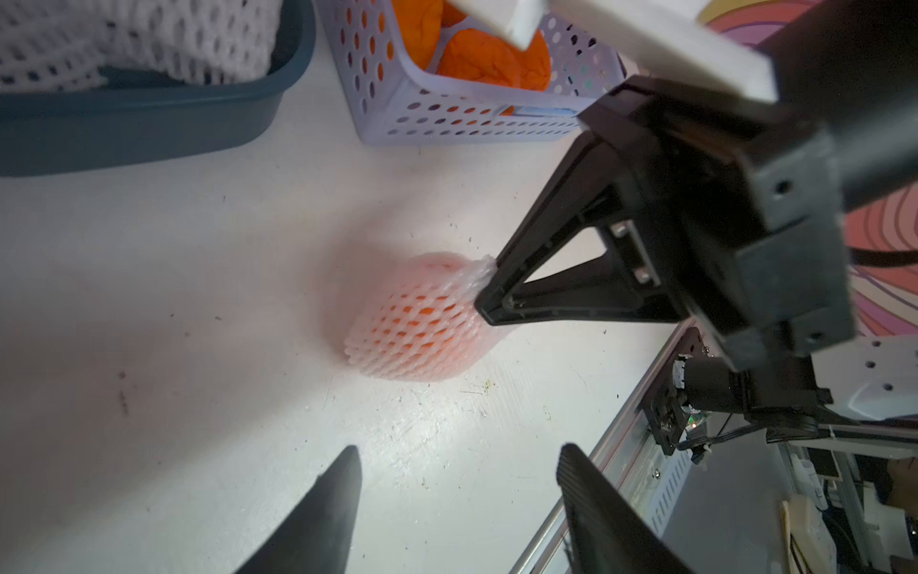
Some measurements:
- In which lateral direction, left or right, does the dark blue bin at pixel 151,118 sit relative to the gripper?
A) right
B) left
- B) left
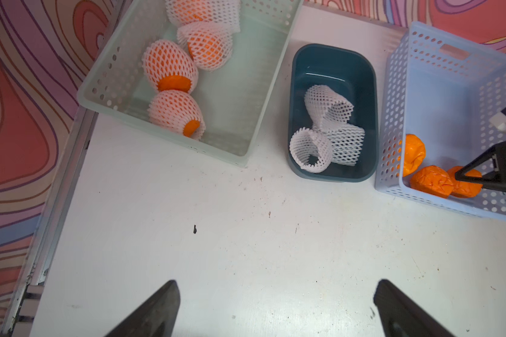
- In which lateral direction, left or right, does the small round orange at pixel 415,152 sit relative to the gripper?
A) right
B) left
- A) right
